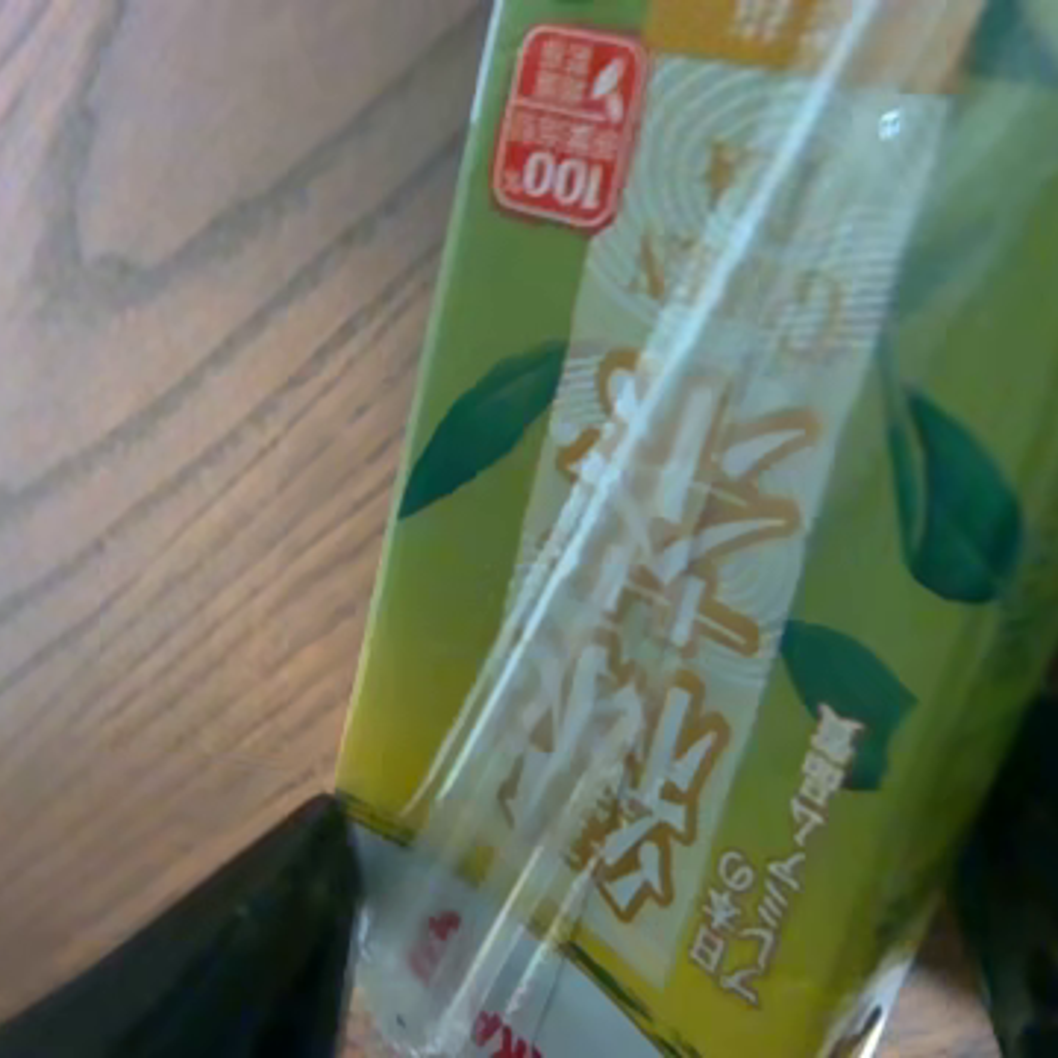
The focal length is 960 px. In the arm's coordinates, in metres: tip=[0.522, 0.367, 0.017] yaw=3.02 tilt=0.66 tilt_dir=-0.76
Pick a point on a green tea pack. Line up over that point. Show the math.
Green tea pack: at (724, 559)
Going straight down, the gripper lands at: (653, 874)
Offset right in the image ≈ 0.016 m
Offset up in the image ≈ 0.033 m
Image right, in the arm's axes = (cos(yaw), sin(yaw)) = (cos(3.02), sin(3.02)) = (-0.993, 0.121)
Image up, in the arm's axes = (-sin(yaw), cos(yaw)) = (-0.121, -0.993)
Move = offset right × image right + offset up × image up = 0.016 × (-0.993, 0.121) + 0.033 × (-0.121, -0.993) = (-0.020, -0.031) m
Target = tip + move = (0.522, 0.367) + (-0.020, -0.031) = (0.502, 0.336) m
Length of the move = √((-0.020)² + (-0.031)²) = 0.037 m
Lined up before the move (within 0.02 m)? 0.037 ≥ 0.02, so no
